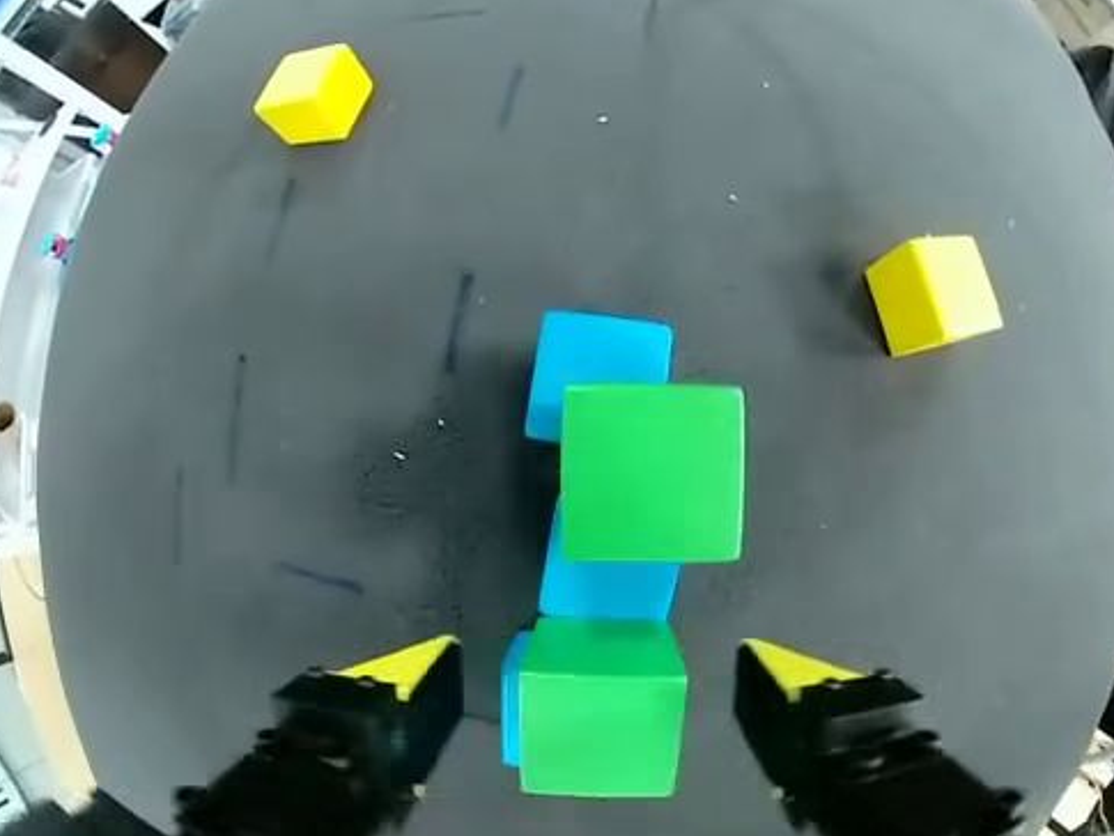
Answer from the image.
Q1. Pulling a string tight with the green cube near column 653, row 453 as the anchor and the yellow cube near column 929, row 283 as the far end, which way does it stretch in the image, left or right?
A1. Right

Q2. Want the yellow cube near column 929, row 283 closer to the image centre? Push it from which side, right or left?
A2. Right

